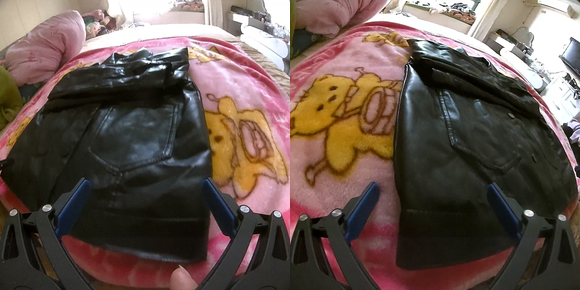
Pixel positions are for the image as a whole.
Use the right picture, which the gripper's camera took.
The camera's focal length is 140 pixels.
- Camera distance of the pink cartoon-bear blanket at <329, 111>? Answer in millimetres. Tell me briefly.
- From the viewpoint of this photo, the pink cartoon-bear blanket at <329, 111> is 129 mm away.
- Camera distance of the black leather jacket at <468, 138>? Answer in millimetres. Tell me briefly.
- From the viewpoint of this photo, the black leather jacket at <468, 138> is 160 mm away.
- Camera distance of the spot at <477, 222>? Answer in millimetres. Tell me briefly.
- From the viewpoint of this photo, the spot at <477, 222> is 97 mm away.
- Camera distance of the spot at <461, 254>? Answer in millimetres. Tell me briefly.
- From the viewpoint of this photo, the spot at <461, 254> is 82 mm away.
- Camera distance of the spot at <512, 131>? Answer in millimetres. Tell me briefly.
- From the viewpoint of this photo, the spot at <512, 131> is 229 mm away.
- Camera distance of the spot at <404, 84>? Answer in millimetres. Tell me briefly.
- From the viewpoint of this photo, the spot at <404, 84> is 176 mm away.
